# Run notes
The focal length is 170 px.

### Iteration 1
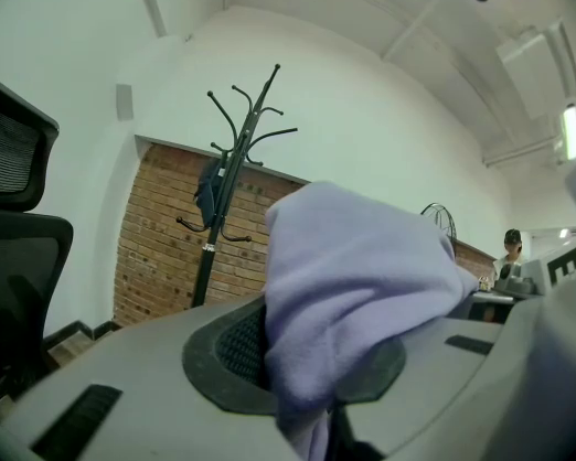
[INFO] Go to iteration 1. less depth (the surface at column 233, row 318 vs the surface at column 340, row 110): the surface at column 233, row 318
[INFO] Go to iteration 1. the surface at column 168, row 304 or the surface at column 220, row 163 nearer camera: the surface at column 220, row 163

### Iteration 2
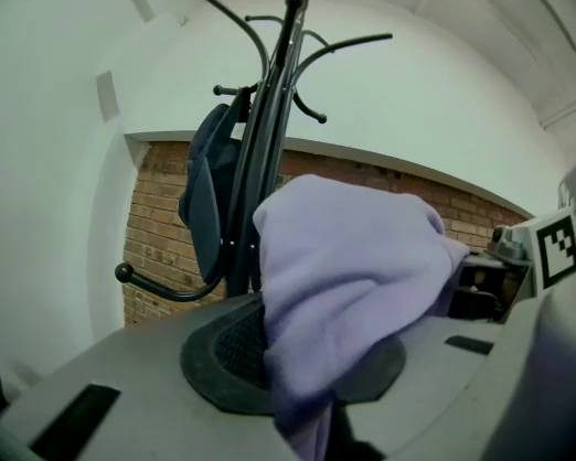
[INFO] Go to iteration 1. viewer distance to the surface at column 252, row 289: 101 centimeters
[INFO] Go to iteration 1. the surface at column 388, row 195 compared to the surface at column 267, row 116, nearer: the surface at column 267, row 116

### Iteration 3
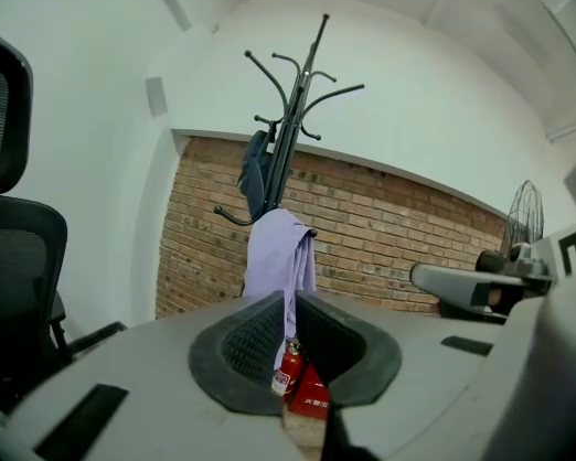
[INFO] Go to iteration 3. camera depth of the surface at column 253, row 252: 38 centimeters
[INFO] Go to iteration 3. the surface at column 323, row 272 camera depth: 85 centimeters
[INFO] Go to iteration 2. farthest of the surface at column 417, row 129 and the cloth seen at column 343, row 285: the surface at column 417, row 129
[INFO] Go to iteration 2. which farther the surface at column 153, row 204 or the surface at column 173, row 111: the surface at column 153, row 204
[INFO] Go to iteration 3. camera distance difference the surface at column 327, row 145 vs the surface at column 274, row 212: 27 centimeters
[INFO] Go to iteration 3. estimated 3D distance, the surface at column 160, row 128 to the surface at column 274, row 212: 93 centimeters
